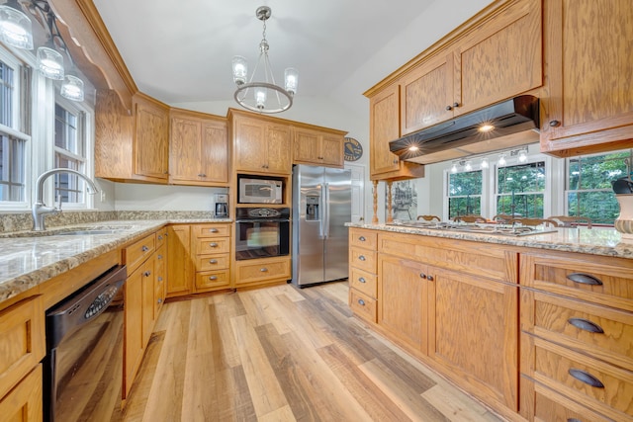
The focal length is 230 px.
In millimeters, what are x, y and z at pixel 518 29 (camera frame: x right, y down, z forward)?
(1156, -1040, 1321)

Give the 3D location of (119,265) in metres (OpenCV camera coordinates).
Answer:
(-0.98, 0.27, 1.15)

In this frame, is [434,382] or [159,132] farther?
[159,132]

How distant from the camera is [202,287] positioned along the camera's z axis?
2740mm

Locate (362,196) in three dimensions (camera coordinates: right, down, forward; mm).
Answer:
(898, -290, 4516)

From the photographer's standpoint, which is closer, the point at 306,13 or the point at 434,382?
the point at 434,382

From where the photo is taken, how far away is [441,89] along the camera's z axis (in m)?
1.72

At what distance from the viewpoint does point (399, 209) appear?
523cm

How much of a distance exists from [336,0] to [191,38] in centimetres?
136

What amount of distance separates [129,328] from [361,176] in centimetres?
399

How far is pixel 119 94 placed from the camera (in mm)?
2135

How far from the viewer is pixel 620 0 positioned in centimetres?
102

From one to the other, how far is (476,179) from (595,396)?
15.6ft

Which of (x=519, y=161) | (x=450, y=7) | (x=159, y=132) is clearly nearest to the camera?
(x=450, y=7)

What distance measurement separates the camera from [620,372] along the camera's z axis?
33.2 inches

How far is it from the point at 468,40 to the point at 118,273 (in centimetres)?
244

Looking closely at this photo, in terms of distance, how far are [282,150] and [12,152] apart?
2.30 m

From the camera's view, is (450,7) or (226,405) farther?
(450,7)

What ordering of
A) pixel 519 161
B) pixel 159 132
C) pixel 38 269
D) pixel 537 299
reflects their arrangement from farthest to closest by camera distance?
pixel 519 161 → pixel 159 132 → pixel 537 299 → pixel 38 269

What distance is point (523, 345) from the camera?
107 centimetres

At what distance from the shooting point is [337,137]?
3592mm

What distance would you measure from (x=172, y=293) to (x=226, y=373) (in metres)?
1.52

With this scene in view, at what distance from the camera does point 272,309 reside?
2.40 m
